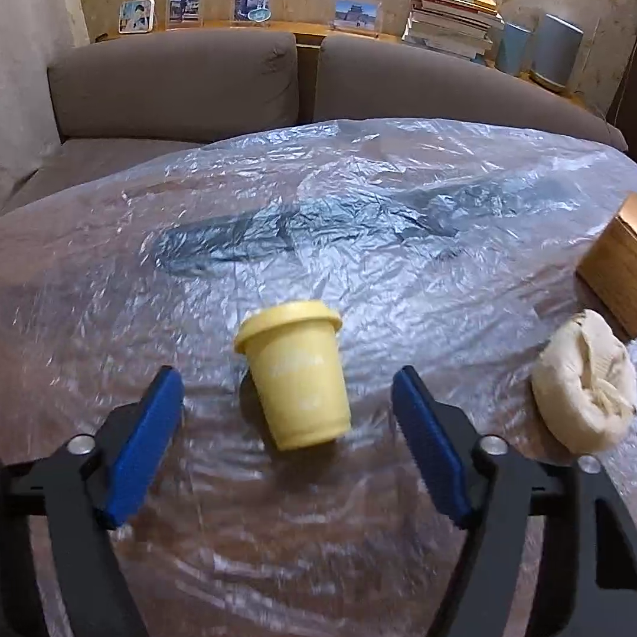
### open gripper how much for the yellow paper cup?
2.8 centimeters

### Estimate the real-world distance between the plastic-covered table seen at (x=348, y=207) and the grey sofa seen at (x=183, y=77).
98.0 centimeters

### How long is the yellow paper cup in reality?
4.3 centimeters

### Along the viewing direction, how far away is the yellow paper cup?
10.2 centimeters

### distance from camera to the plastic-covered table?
17.9 centimeters

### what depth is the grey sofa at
90.8 centimeters

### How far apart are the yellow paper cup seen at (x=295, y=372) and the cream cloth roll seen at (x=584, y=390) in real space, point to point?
11.0 centimeters

